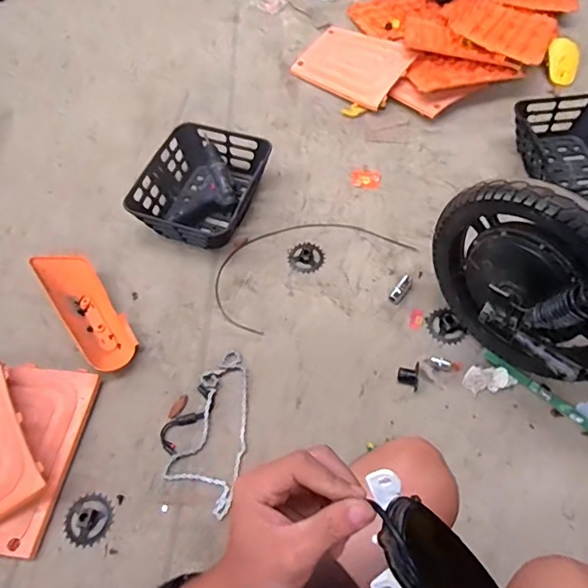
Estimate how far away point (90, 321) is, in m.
1.030
